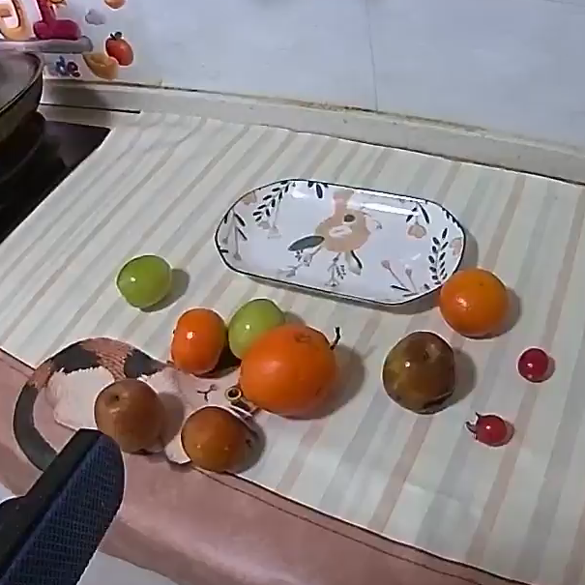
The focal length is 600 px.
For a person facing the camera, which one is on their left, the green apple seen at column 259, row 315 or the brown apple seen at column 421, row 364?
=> the brown apple
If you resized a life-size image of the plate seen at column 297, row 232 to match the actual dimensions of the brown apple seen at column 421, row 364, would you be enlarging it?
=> no
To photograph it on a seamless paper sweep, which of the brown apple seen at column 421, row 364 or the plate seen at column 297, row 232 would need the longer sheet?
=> the plate
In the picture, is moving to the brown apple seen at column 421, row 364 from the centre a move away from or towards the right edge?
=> towards
